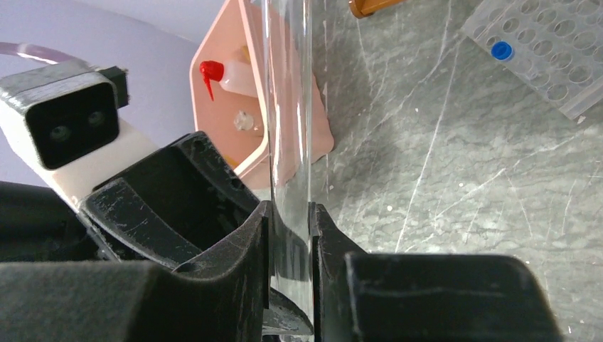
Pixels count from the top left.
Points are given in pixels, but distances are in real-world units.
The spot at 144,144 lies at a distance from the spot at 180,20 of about 31 inches.
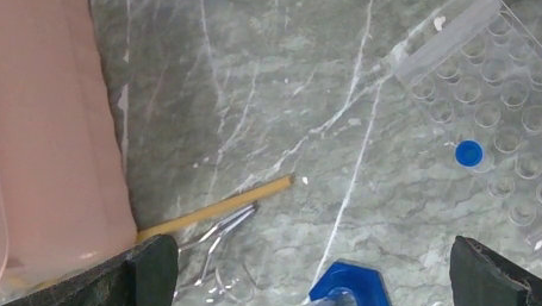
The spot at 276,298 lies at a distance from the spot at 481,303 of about 11 inches.
